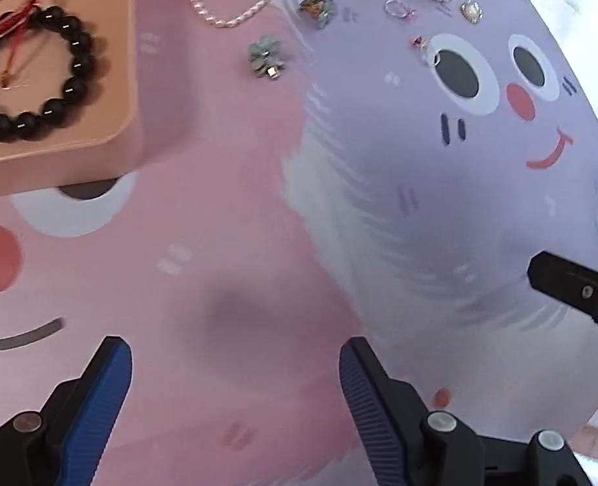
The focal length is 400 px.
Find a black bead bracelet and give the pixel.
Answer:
(23,74)

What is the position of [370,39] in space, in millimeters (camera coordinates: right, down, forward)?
(51, -133, 239)

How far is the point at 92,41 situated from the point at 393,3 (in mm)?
209

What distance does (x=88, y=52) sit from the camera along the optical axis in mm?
177

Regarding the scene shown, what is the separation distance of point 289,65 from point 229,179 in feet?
0.263

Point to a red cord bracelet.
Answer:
(0, 10)

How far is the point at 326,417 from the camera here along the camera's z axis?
7.68 inches

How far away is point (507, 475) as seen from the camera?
0.065 metres

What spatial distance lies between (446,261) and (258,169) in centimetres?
12.2

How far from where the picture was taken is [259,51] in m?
0.213

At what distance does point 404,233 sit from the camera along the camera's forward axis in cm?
22.2

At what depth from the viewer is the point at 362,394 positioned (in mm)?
99

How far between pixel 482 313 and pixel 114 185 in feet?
0.734

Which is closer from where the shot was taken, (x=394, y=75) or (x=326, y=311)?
(x=326, y=311)

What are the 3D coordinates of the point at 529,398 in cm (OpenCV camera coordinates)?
(16.8, 10.9, 23.7)

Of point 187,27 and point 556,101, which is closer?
point 187,27

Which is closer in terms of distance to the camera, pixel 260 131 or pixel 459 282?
pixel 260 131

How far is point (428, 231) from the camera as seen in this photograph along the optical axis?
227 mm

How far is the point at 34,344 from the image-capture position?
0.523ft

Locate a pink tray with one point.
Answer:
[124, 20]
